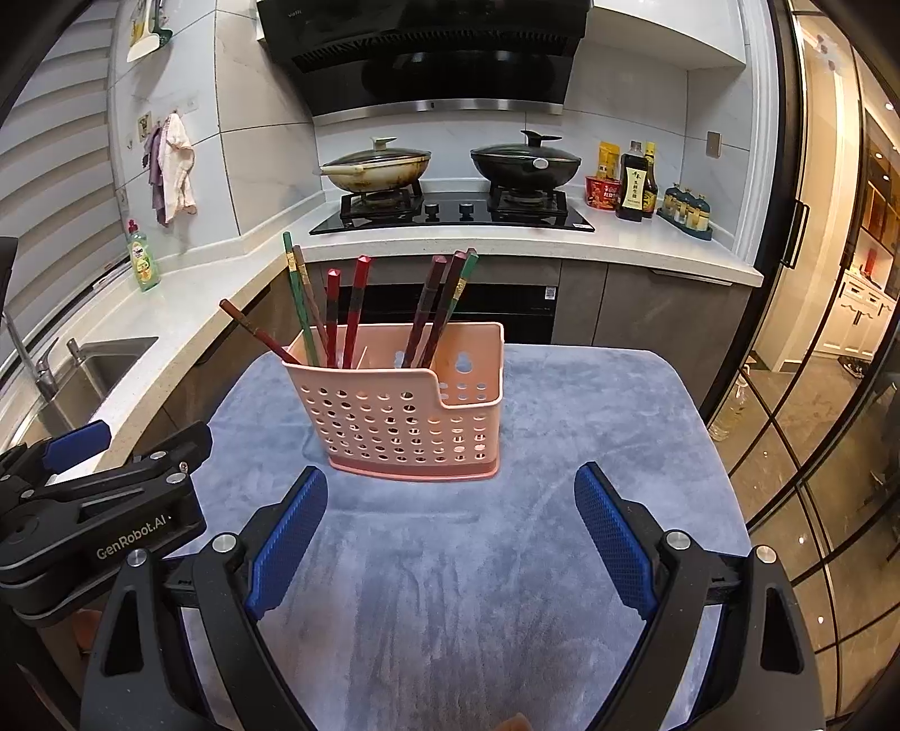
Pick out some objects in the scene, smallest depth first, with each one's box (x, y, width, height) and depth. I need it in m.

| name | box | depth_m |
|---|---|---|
| chopstick | [417, 251, 50, 117] | 0.186 |
| chopstick | [342, 255, 30, 114] | 0.195 |
| chopstick | [402, 255, 45, 113] | 0.196 |
| pink plastic basket | [285, 323, 218, 158] | 0.293 |
| black wok | [471, 130, 110, 61] | 0.762 |
| dish soap bottle | [615, 141, 32, 81] | 0.811 |
| dish soap bottle | [643, 142, 16, 76] | 0.911 |
| black gas stove | [310, 182, 284, 52] | 0.927 |

